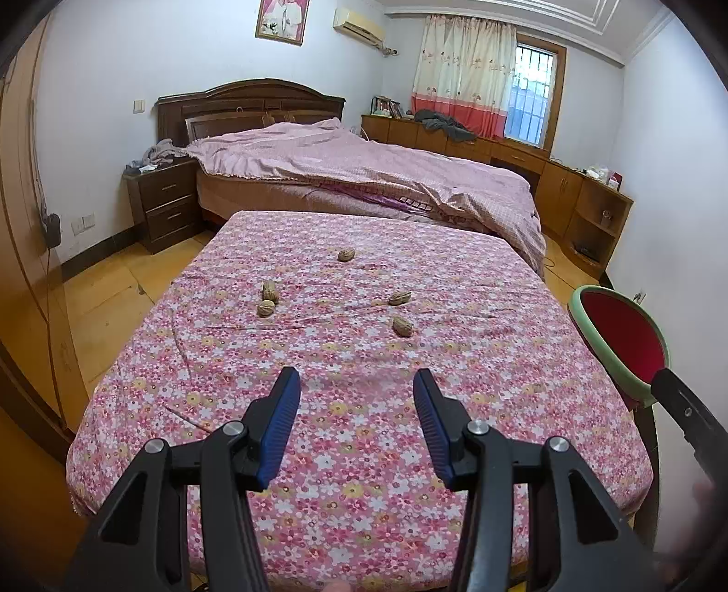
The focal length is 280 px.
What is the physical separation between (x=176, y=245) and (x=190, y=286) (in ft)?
5.068

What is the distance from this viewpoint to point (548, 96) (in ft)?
7.187

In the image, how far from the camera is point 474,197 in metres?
0.837

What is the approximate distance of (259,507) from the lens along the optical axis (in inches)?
5.32

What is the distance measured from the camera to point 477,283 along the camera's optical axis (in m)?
0.387

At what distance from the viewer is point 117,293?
1071mm

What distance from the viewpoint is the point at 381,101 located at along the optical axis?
311.3 cm

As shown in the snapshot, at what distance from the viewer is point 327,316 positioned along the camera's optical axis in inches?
11.60

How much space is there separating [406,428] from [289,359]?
0.386 feet

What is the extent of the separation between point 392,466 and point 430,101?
3.800m

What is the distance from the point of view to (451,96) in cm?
271.2

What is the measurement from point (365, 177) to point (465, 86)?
2.802 meters

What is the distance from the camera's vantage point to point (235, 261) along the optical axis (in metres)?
0.364

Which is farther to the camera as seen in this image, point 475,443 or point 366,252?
point 366,252

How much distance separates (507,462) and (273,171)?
1.388 meters

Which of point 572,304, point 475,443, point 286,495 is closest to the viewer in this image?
point 475,443

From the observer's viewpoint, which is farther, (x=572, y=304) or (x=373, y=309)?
(x=572, y=304)

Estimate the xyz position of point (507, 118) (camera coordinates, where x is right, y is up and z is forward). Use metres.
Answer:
(1.747, 2.168, 2.621)

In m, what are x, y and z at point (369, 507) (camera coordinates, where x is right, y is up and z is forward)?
(0.004, -0.136, 0.145)

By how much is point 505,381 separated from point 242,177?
140.8 cm

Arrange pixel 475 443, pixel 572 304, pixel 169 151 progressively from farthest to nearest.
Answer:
pixel 169 151 > pixel 572 304 > pixel 475 443

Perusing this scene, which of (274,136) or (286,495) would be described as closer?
(286,495)

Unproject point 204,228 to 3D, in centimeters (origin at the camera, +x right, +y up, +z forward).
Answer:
(-104.8, 45.0, 162.1)
